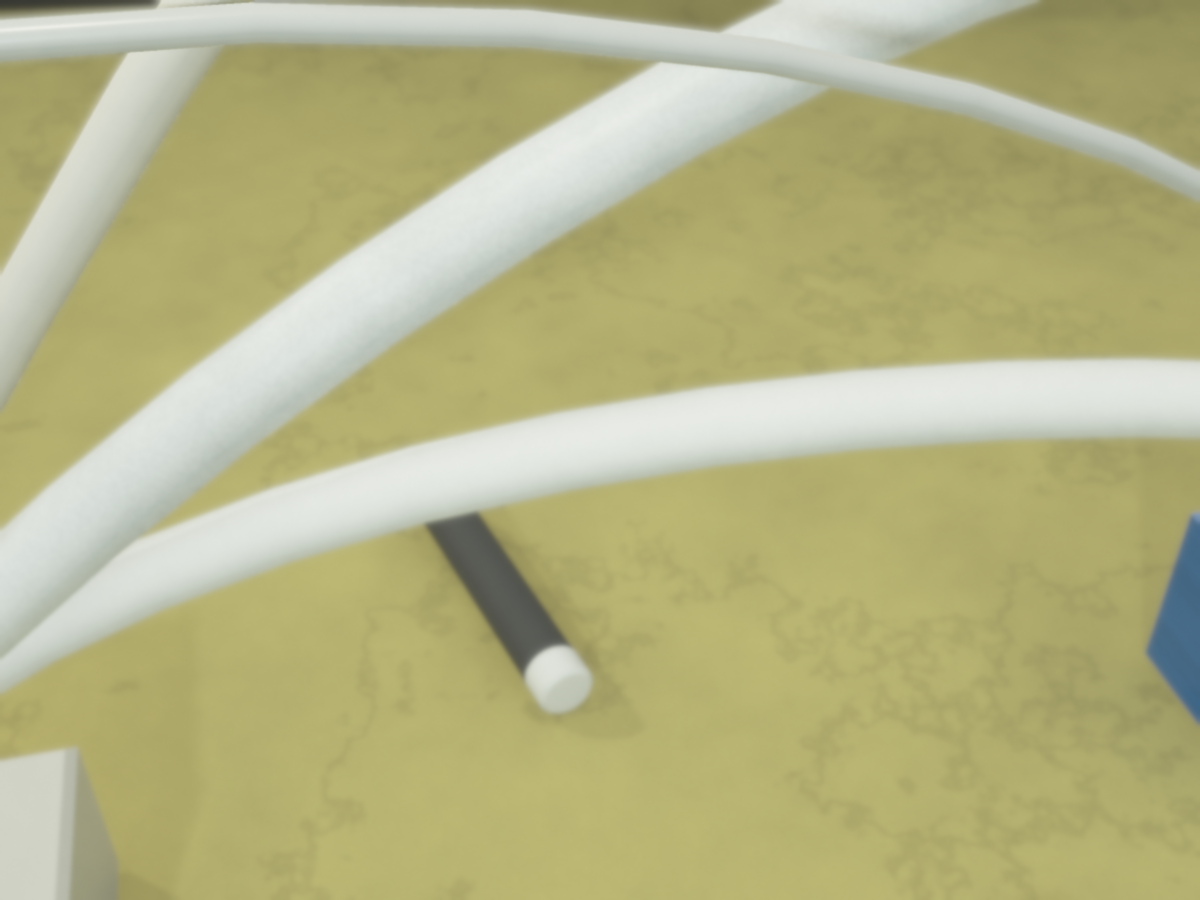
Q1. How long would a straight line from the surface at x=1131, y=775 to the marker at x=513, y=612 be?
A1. about 0.15 m

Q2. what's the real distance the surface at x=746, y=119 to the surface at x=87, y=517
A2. about 0.11 m

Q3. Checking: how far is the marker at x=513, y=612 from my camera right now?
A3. about 0.35 m

